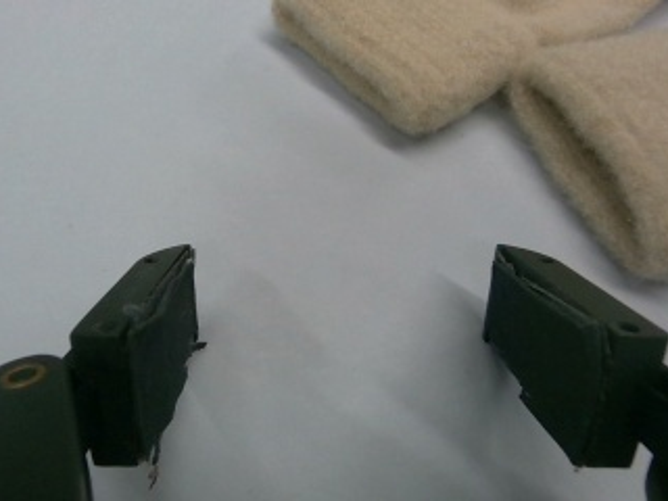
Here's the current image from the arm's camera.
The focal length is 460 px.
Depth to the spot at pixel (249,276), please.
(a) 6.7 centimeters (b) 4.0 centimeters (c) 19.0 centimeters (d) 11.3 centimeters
d
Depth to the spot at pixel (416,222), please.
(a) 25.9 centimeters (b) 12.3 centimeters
b
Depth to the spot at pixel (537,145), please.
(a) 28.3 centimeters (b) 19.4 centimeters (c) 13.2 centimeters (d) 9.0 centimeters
c
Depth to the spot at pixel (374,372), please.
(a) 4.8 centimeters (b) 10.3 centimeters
b
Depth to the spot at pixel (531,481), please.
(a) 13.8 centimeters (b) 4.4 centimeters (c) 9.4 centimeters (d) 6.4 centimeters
c
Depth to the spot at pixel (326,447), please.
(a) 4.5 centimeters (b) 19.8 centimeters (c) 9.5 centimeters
c
